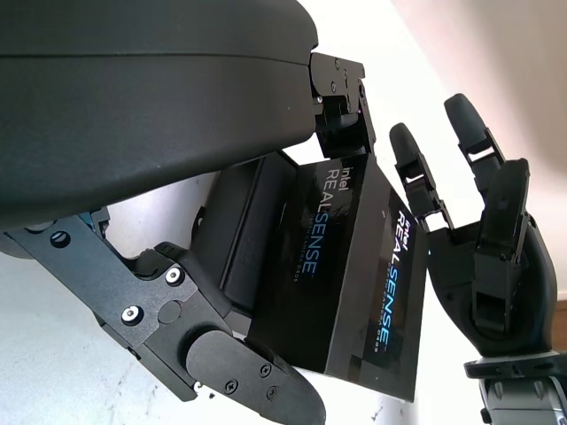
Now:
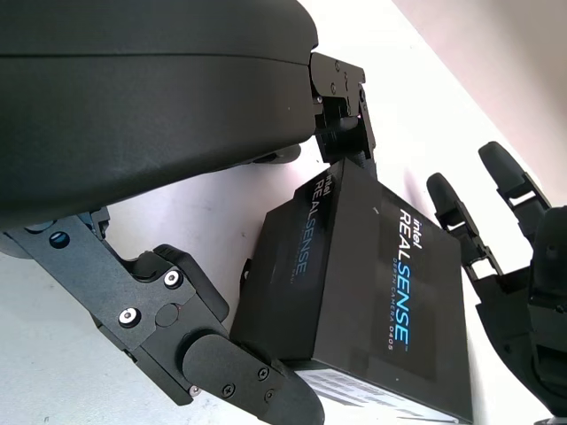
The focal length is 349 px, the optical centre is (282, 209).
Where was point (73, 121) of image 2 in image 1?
on the gripper
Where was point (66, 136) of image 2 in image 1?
on the gripper
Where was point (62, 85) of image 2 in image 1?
on the gripper
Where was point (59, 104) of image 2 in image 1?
on the gripper
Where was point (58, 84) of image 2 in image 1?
on the gripper
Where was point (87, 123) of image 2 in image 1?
on the gripper
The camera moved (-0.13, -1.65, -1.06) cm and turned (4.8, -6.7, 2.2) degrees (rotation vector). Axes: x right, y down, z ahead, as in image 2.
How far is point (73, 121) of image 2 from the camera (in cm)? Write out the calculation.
Same point in image 1: it moves with the camera, so can't triangulate
Estimated depth ≈ 4.7 cm
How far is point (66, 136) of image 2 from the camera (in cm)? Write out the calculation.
Same point in image 1: it moves with the camera, so can't triangulate
Estimated depth ≈ 4.6 cm
